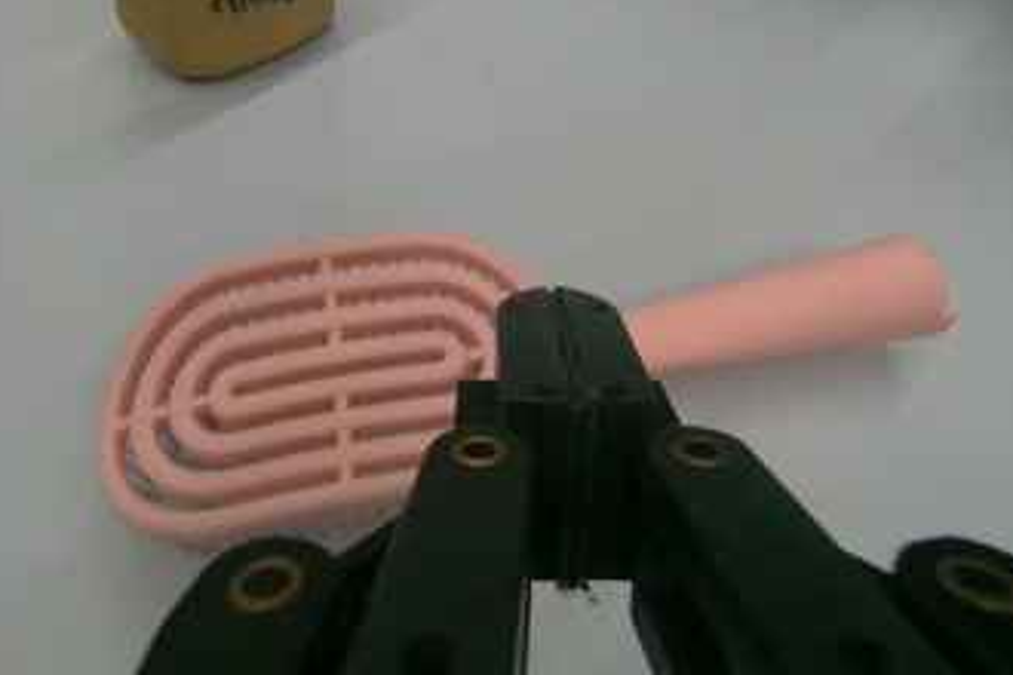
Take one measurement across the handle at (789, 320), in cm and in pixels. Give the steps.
Actual size ~ 2.4 cm
Edges: (781, 267), (795, 355)
Apparent size = sqrt((795 - 781)**2 + (355 - 267)**2) = 89 px
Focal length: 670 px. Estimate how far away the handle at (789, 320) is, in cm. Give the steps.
Depth = focal length * actual size / apparent size = 670 * 2.4 / 89 = 18.1 cm
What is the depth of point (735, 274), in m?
0.22
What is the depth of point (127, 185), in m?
0.24
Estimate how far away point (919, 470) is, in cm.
18.4
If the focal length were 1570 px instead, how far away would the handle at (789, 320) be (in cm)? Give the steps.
Depth = focal length * actual size / apparent size = 1570 * 2.4 / 89 = 42.3 cm
